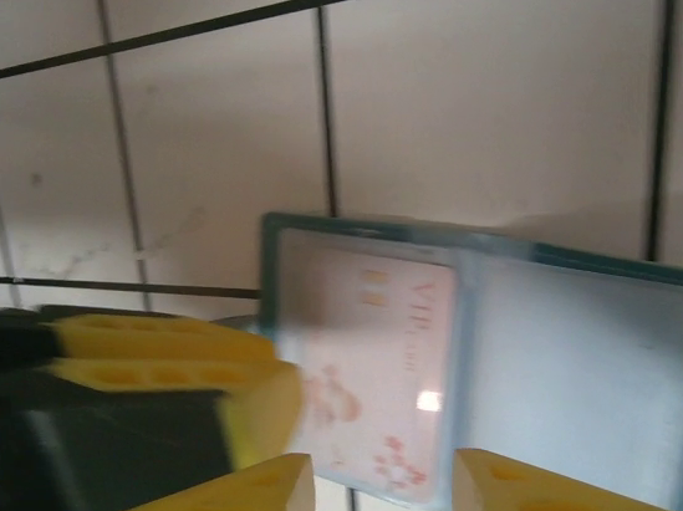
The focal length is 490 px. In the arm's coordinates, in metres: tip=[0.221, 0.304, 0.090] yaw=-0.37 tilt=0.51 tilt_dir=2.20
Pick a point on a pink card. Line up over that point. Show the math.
Pink card: at (385, 353)
Spot straight below the gripper: (474, 364)
Offset right in the picture ≈ -0.031 m
Offset up in the picture ≈ 0.000 m
Picture right, in the arm's axes = (cos(yaw), sin(yaw)) = (cos(-0.37), sin(-0.37)) = (0.932, -0.362)
Picture up, in the arm's axes = (-sin(yaw), cos(yaw)) = (0.362, 0.932)
Move = offset right × picture right + offset up × picture up = -0.031 × (0.932, -0.362) + 0.000 × (0.362, 0.932) = (-0.029, 0.011) m
New position = tip + move = (0.221, 0.304) + (-0.029, 0.011) = (0.192, 0.315) m
Distance to move = √((-0.029)² + 0.011²) = 0.031 m
Lined up already (within 0.02 m)? 0.031 ≥ 0.02, so no
